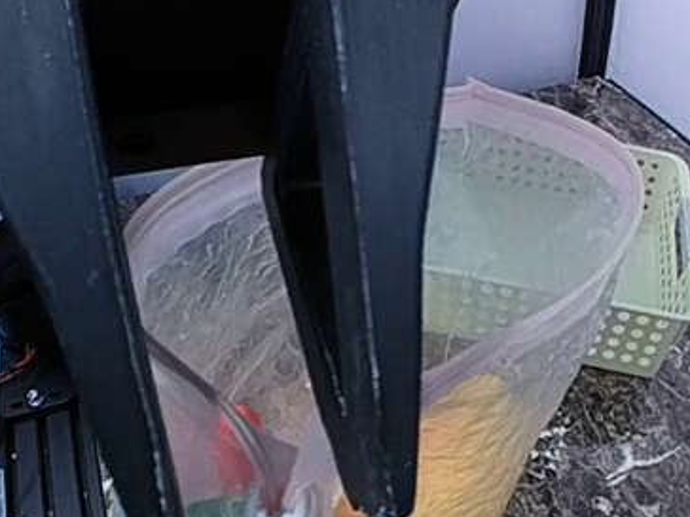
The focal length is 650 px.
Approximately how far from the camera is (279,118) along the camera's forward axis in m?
0.112

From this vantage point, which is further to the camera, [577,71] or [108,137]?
[577,71]

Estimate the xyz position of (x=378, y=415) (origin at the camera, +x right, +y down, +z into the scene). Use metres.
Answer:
(0.004, 0.019, 0.075)

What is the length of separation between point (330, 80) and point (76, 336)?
0.134 ft

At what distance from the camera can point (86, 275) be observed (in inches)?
2.55

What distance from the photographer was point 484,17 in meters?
0.771

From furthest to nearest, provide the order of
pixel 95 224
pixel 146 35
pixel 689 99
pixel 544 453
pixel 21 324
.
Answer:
pixel 689 99, pixel 21 324, pixel 544 453, pixel 146 35, pixel 95 224

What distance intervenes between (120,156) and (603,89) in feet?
2.663

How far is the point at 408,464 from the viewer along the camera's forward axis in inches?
3.03

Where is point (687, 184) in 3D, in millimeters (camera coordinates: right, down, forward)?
(303, -66, 520)

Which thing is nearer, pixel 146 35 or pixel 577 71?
pixel 146 35

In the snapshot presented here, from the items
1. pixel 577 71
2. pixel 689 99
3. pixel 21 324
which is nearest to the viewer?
pixel 21 324

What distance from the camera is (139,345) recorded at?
0.068 meters

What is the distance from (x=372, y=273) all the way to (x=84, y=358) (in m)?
0.034

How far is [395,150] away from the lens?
0.075 m

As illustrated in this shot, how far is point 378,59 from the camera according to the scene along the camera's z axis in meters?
0.074

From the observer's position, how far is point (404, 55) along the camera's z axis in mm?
75

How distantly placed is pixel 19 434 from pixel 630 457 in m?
0.473

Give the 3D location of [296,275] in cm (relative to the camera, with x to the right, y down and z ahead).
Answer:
(-0.8, 0.3, 10.6)

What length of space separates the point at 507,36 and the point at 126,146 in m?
0.780

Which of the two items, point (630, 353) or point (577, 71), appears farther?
point (577, 71)

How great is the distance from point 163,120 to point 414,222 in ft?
0.197

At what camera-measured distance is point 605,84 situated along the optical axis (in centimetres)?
81.2
